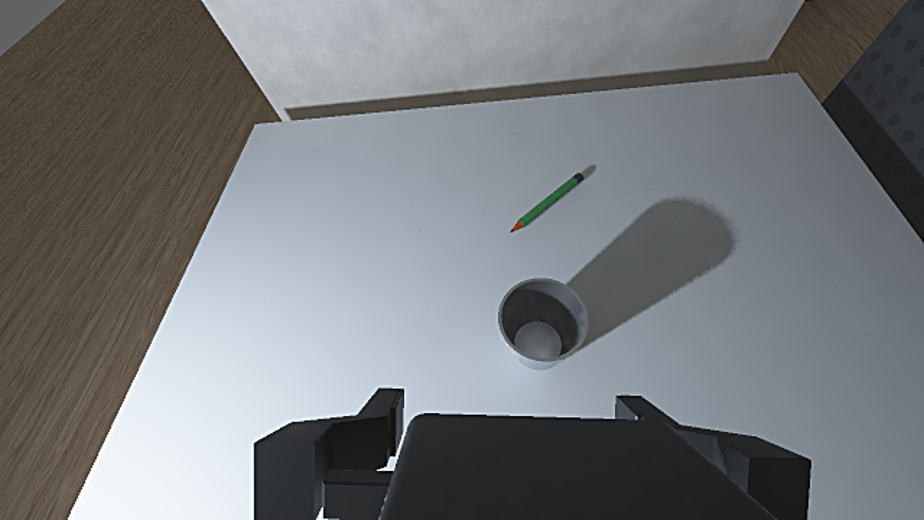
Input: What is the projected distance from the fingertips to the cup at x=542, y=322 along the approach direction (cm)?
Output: 25.3 cm.
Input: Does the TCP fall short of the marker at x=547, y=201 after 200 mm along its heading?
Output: Yep.
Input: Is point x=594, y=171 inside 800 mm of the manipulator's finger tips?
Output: Yep.
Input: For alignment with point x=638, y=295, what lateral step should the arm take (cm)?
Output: 17.9 cm right.
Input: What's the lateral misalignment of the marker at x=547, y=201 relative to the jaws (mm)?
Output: 92 mm right.
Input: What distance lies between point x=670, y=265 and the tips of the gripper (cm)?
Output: 35.7 cm.
